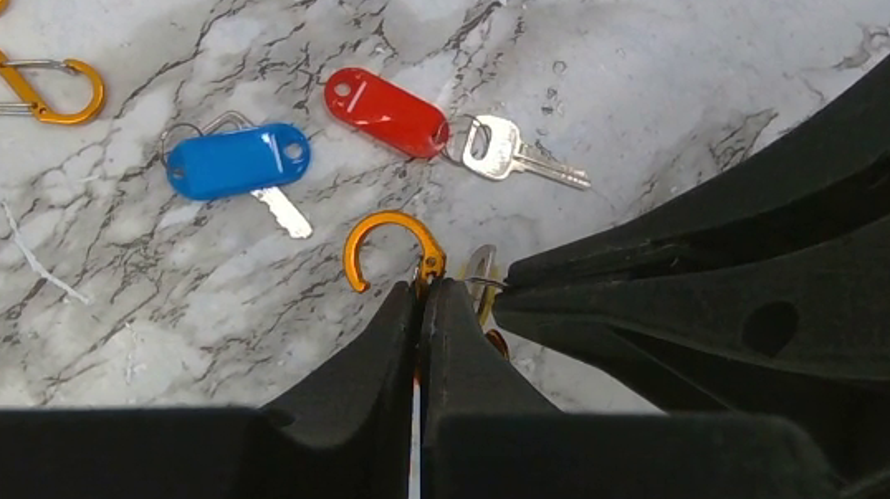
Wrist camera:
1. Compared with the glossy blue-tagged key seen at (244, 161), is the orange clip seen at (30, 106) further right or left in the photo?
Left.
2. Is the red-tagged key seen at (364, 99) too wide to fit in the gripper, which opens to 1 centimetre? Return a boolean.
True
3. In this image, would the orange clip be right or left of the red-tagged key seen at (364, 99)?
Left.
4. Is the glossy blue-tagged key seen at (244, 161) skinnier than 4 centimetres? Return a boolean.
True
